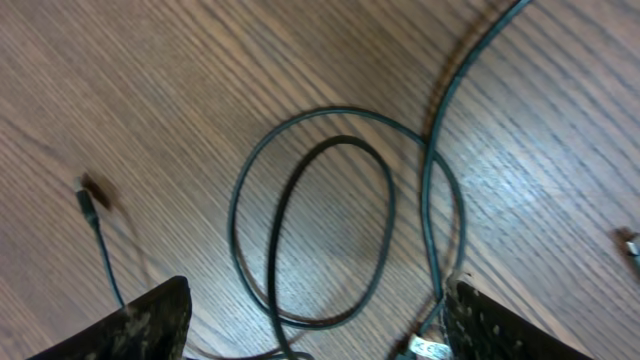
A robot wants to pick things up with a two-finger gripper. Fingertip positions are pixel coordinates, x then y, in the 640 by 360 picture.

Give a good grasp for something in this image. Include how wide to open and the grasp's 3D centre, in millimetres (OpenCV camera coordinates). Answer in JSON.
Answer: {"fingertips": [[79, 218], [111, 204]], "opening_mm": 30, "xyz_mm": [-153, 21, 218]}

